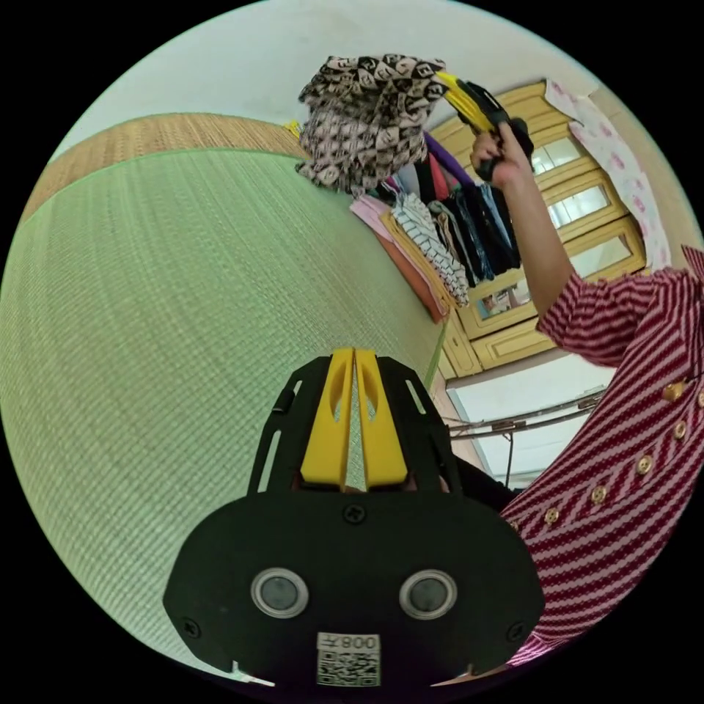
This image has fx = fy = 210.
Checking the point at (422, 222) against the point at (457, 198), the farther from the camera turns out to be the point at (457, 198).
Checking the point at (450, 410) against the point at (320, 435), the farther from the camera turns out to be the point at (450, 410).
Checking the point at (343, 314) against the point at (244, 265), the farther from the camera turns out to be the point at (343, 314).
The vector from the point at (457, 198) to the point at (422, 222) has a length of 662 mm.
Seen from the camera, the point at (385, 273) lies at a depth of 585 mm.
